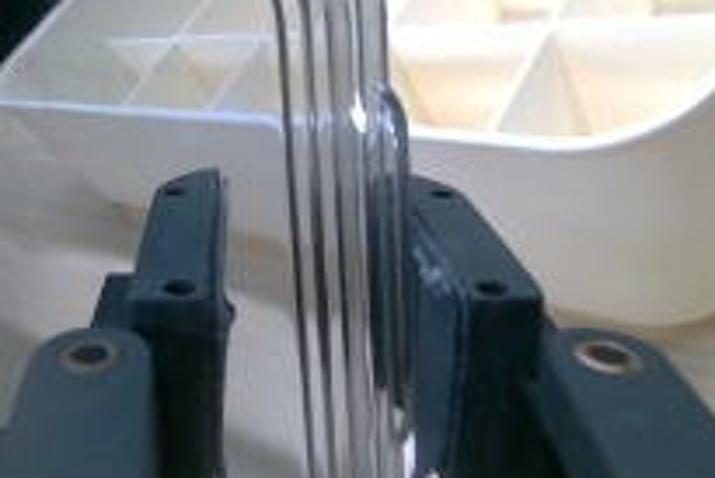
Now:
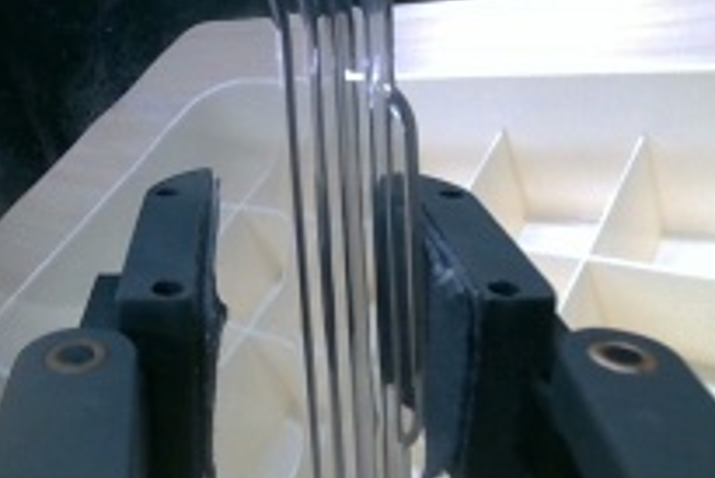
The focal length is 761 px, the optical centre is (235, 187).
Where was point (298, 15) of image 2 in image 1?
moved
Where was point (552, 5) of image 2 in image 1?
out of view
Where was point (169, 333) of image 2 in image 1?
on the gripper
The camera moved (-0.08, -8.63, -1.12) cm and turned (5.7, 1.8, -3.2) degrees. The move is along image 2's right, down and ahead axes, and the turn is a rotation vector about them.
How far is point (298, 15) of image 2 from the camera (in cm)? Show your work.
In image 1: it moved, so can't triangulate
Estimated depth ≈ 9.1 cm
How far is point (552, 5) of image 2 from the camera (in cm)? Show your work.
In image 1: out of view, so can't triangulate
Estimated depth ≈ 46.8 cm
